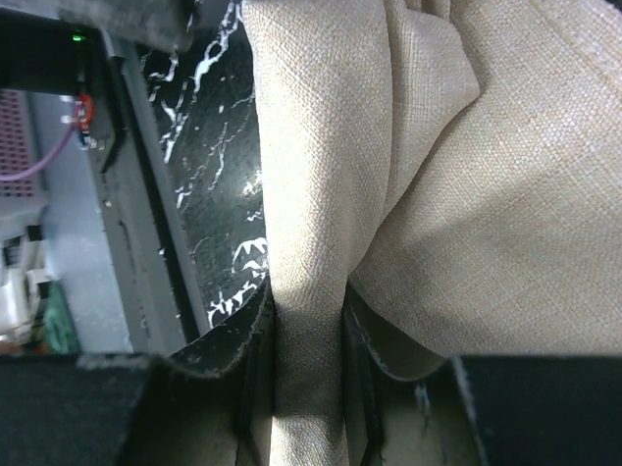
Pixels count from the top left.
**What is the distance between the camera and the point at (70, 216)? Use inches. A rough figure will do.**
20 in

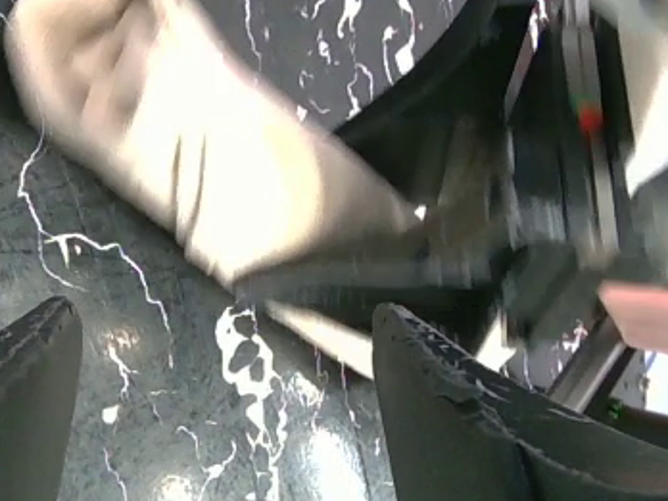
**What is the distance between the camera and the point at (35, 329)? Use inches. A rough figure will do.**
5 in

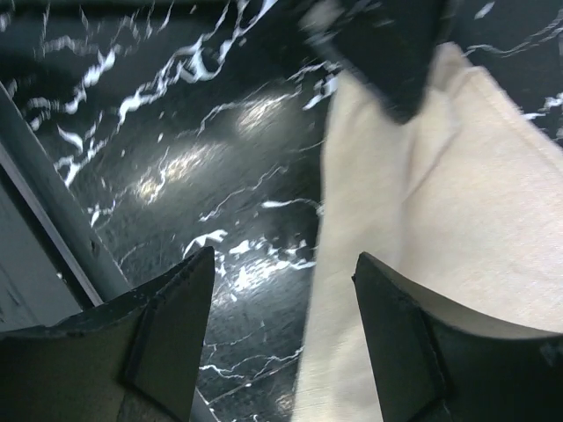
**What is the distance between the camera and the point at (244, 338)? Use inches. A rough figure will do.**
10 in

